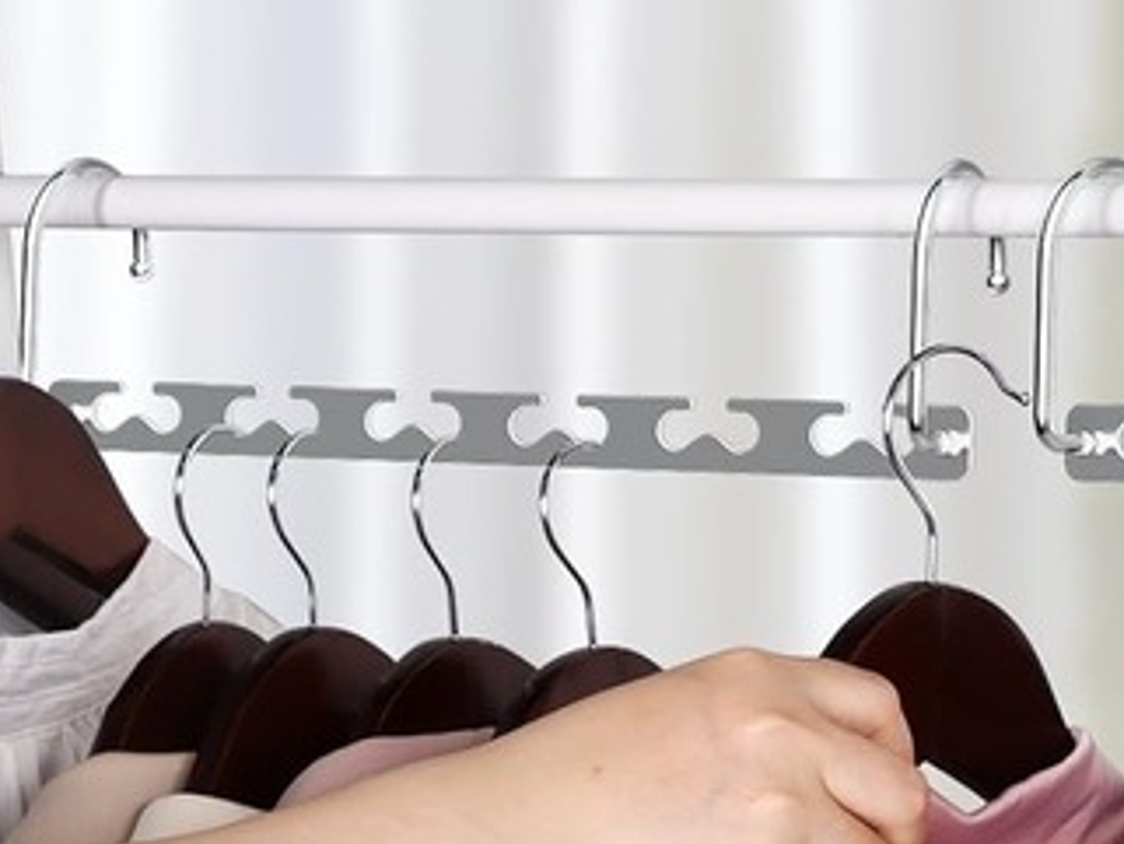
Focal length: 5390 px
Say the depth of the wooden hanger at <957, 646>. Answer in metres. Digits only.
1.5

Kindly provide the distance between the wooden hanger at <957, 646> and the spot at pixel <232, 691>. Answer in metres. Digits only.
0.2

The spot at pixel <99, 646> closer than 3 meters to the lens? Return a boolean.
true

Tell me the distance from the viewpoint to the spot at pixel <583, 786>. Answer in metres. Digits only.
1.3

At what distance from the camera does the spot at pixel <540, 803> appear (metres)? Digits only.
1.3

